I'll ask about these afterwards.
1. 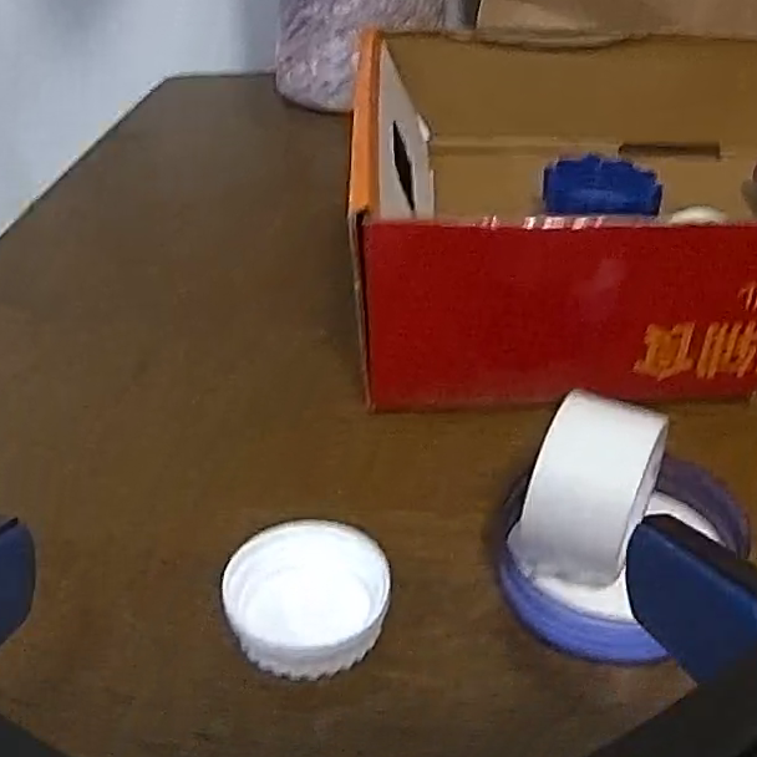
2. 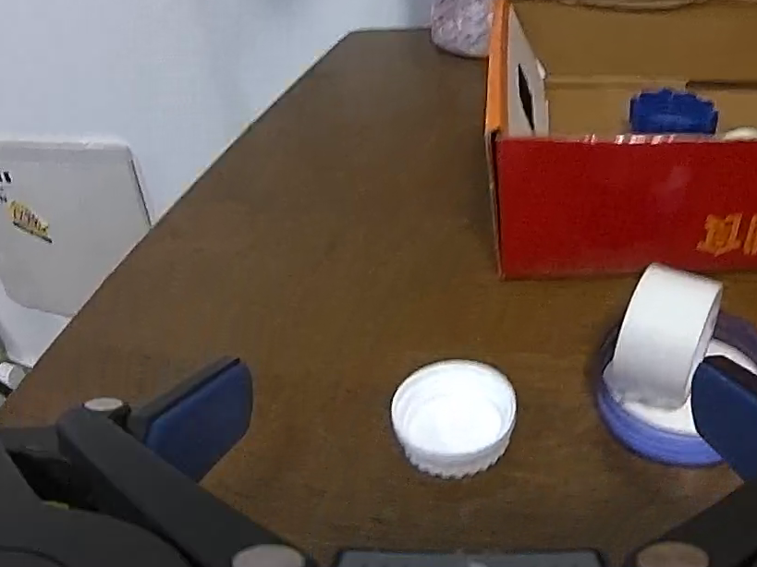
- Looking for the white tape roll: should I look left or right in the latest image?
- right
